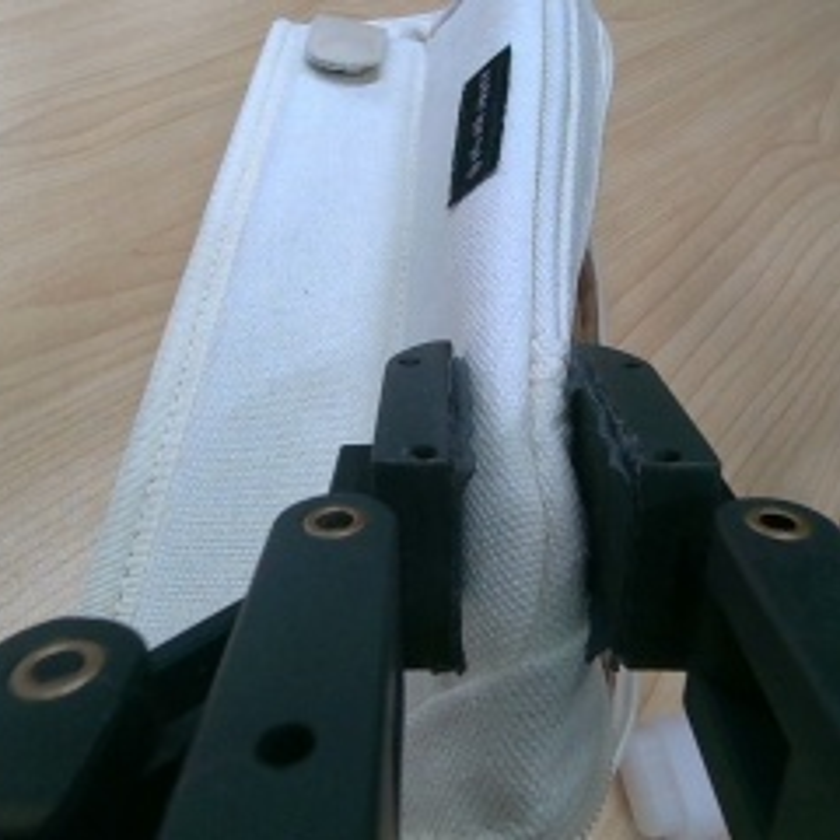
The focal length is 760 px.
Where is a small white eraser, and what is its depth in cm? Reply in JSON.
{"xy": [344, 43], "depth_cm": 25.0}
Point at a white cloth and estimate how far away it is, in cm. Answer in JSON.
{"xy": [344, 271], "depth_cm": 20.9}
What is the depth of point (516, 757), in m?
0.097
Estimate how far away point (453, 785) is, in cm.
9.9
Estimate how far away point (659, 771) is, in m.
0.163
